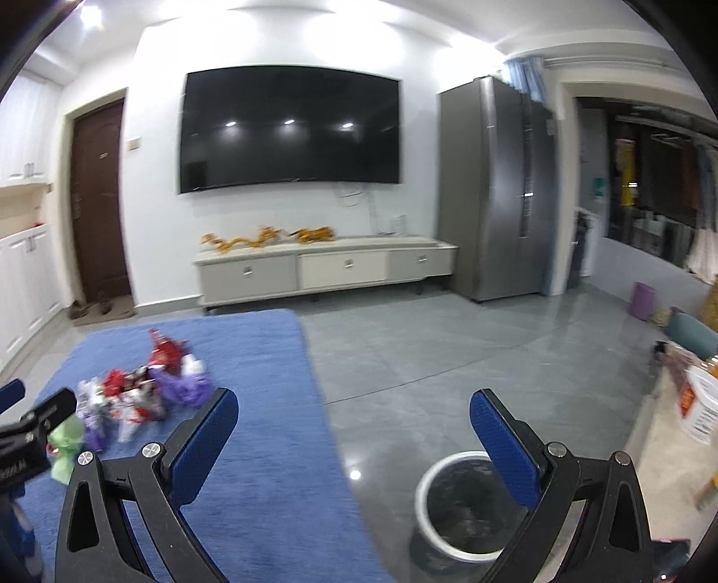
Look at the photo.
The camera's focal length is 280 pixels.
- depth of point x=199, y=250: 164 cm
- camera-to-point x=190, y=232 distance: 157 cm
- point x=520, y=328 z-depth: 160 cm
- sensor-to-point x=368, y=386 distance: 110 cm
